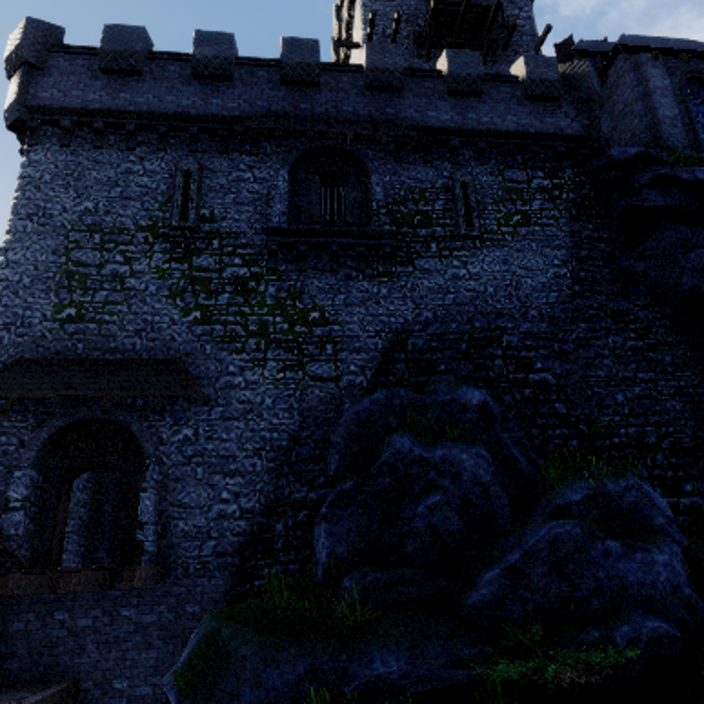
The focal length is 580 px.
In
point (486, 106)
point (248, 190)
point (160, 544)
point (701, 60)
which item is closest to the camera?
point (160, 544)

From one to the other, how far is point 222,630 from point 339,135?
14805 mm

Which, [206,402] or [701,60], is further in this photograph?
[701,60]

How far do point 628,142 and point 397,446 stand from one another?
1750cm

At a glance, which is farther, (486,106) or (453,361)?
(486,106)

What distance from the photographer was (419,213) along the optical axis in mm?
19426

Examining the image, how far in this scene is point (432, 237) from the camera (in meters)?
19.2

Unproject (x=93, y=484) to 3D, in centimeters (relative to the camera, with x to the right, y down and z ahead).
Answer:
(-895, 455, 2103)

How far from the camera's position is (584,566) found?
425 inches

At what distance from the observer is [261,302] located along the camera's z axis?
702 inches

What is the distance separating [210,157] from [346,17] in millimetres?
19763

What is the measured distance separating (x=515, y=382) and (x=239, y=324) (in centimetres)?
839

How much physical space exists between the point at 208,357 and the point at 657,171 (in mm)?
15806

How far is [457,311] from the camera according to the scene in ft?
60.1

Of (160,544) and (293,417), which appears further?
(293,417)

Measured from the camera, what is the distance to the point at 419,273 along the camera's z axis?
734 inches

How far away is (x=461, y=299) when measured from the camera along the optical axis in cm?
1847

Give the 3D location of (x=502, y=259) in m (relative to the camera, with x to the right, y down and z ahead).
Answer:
(5.08, -3.15, 19.12)

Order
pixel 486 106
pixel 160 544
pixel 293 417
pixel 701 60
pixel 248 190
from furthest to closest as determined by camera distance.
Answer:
pixel 701 60
pixel 486 106
pixel 248 190
pixel 293 417
pixel 160 544

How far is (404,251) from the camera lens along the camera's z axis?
61.9 feet

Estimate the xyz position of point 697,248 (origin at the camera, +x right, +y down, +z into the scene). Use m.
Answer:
(11.28, -3.42, 18.28)

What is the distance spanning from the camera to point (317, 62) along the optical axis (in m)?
20.1

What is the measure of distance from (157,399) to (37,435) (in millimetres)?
3072
